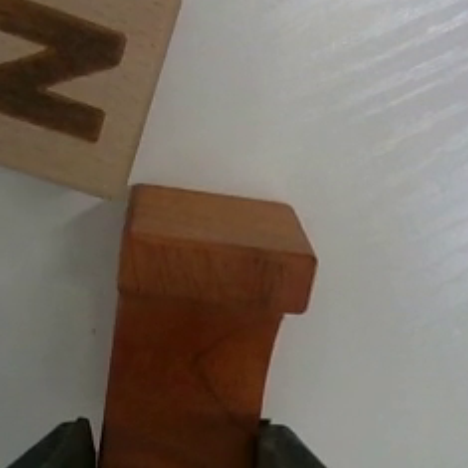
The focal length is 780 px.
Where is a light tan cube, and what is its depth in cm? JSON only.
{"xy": [46, 54], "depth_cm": 10.4}
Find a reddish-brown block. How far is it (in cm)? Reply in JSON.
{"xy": [200, 365], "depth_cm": 14.1}
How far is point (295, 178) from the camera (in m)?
0.141
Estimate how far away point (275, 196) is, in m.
0.142
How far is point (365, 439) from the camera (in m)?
0.165
